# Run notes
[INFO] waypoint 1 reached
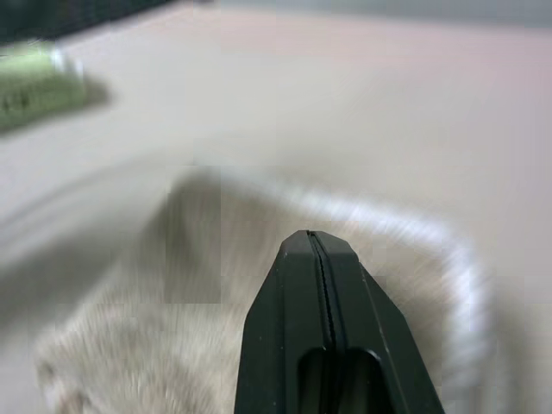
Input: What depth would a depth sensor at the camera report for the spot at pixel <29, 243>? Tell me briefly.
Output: Approximately 23 centimetres.
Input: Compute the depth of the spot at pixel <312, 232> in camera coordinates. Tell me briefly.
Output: Roughly 9 centimetres.
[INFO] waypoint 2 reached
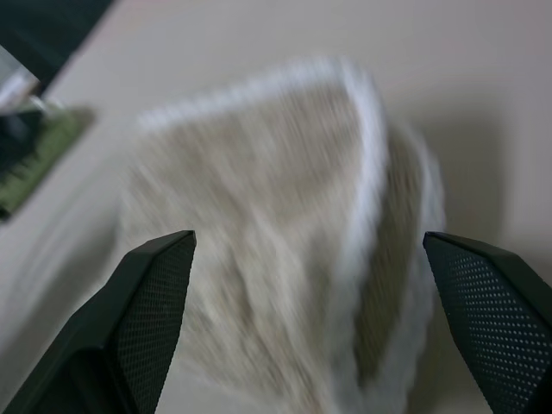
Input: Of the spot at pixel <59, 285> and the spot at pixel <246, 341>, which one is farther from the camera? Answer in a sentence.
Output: The more distant is the spot at pixel <59, 285>.
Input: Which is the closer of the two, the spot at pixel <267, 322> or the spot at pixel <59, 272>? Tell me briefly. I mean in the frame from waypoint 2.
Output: The spot at pixel <267, 322>, it seems.
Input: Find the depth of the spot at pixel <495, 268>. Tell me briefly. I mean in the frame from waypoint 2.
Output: Estimated at 7 centimetres.
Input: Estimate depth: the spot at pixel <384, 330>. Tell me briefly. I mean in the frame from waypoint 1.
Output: Roughly 6 centimetres from the viewpoint.
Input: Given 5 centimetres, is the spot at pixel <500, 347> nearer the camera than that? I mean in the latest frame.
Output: No.
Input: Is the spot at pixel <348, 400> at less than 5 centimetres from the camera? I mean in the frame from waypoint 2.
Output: No.
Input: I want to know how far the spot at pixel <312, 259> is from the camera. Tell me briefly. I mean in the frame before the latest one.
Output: 7 centimetres.
